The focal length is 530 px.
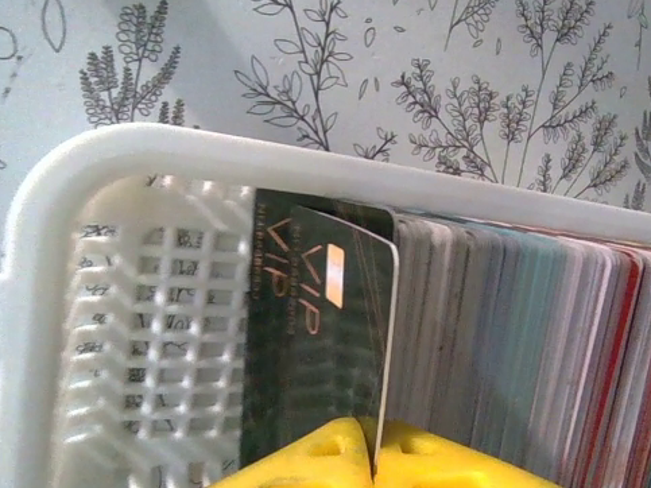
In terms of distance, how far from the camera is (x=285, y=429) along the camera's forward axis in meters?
0.117

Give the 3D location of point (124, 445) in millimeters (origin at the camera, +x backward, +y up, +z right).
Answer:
(-142, -53, -53)

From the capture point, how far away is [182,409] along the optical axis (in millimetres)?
144

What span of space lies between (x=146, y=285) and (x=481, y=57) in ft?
0.385

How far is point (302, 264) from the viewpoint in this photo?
10.7 centimetres

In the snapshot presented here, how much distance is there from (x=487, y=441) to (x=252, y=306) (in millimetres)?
64

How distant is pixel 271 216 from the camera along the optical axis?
0.120m

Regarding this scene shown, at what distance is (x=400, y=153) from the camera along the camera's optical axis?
15.5 centimetres

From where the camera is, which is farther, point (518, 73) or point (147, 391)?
point (518, 73)

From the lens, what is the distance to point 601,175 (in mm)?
189

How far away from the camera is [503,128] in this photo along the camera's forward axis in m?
0.168

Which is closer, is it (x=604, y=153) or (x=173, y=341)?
(x=173, y=341)

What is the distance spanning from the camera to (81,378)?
135 mm

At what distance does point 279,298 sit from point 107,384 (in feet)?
0.176

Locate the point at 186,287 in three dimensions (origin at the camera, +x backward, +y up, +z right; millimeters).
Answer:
(-138, -11, -35)

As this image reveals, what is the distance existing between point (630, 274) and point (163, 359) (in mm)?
119

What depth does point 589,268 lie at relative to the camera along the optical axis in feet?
0.380

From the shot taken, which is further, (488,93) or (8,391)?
(488,93)

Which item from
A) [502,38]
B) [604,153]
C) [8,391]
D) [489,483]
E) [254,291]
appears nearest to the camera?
[489,483]

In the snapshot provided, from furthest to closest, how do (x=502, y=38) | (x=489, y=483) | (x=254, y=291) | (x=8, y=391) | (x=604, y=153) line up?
(x=604, y=153), (x=502, y=38), (x=254, y=291), (x=8, y=391), (x=489, y=483)

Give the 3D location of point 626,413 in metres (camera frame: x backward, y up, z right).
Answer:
(-0.133, -0.045, 0.080)

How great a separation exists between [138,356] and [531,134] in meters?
0.139

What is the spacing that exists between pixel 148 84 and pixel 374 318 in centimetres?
8.2
